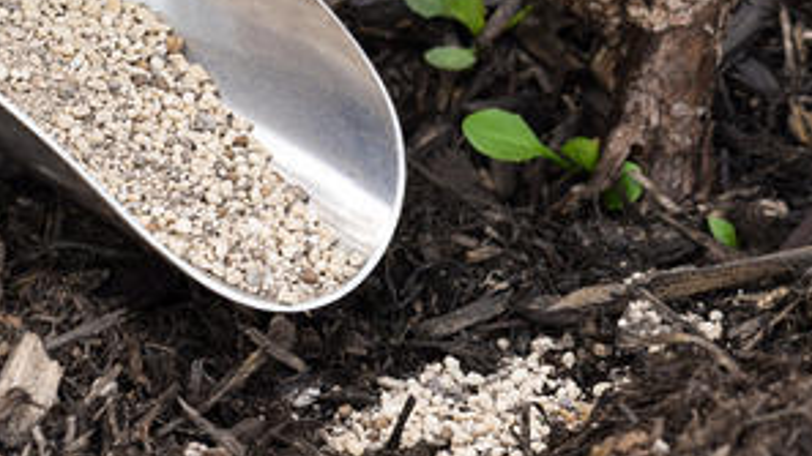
Can u tell how long the small green sprout at x=531, y=148 is
Give it in cm. Just the number.
7.0
